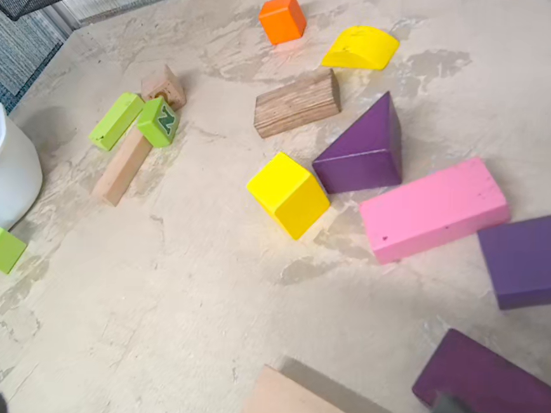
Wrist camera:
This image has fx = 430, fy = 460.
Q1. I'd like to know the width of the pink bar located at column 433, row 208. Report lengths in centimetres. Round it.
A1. Best guess: 3cm.

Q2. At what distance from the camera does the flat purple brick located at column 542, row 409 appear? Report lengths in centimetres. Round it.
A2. 14cm or so.

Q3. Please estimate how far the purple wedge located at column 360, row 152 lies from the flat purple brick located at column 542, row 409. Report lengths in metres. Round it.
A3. My estimate is 0.12m.

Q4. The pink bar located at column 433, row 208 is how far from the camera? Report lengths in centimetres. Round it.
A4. Estimated at 20cm.

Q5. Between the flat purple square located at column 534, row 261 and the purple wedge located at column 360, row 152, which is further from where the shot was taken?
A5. The purple wedge sits farther back.

